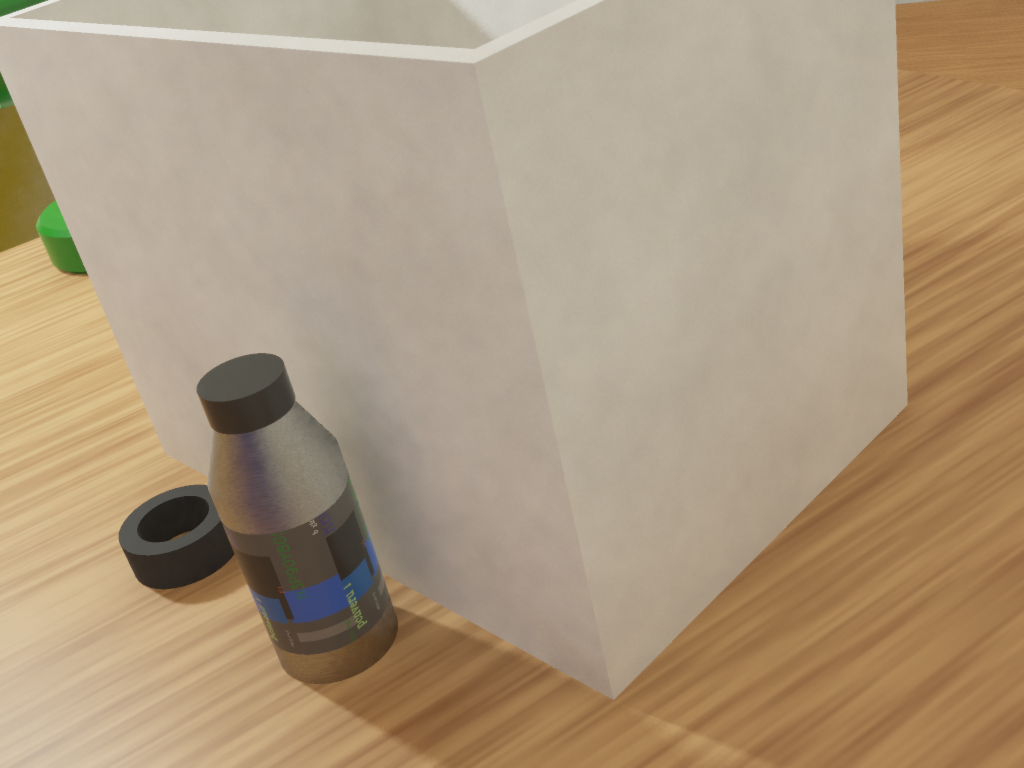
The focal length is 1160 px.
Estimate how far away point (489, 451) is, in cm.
36.9
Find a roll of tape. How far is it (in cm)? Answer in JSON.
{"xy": [182, 552], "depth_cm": 48.8}
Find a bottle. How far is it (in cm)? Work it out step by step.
Position in the image: (294, 523)
Edges: (234, 358), (348, 677)
Span in the image = sqrt((348 - 234)^2 + (677 - 358)^2) = 339 px
True span ≈ 12.5 cm
Distance from the camera = focal length * true span / span in the image = 1160 * 12.5 / 339 = 42.8 cm
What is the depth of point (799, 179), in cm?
39.8
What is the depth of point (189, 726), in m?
0.424
